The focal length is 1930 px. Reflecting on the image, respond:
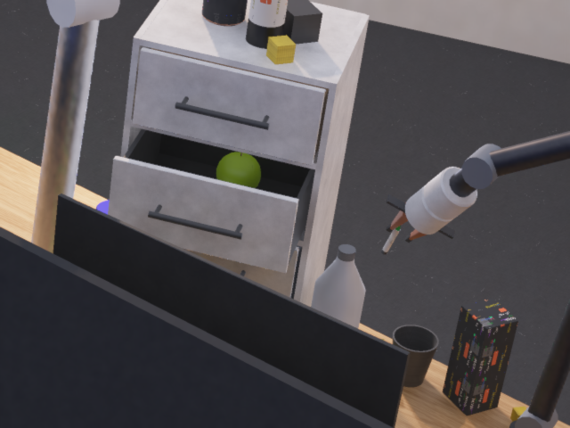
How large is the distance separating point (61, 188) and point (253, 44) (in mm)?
429

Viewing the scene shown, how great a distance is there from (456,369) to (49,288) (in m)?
0.906

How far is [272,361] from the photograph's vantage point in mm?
2831

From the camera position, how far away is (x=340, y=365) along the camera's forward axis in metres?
2.766

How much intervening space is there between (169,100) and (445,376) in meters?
0.738

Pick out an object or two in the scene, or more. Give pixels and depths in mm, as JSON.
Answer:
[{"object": "cup", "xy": [419, 349], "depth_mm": 3516}]

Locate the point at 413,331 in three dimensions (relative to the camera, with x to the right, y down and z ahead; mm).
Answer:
(234, 213, 3506)

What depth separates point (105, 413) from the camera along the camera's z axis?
286.4cm

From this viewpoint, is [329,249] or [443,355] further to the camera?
[329,249]

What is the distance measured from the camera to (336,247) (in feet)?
16.702

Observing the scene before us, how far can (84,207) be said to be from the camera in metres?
2.910

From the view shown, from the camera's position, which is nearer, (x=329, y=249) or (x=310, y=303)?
(x=310, y=303)

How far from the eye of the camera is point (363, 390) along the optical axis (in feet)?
9.061

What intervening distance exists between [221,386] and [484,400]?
86.5 centimetres

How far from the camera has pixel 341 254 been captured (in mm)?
3262

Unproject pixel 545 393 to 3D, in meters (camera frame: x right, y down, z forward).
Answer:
(0.430, 0.296, 3.188)

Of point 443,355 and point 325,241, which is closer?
point 325,241

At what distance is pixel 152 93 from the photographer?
3178 mm
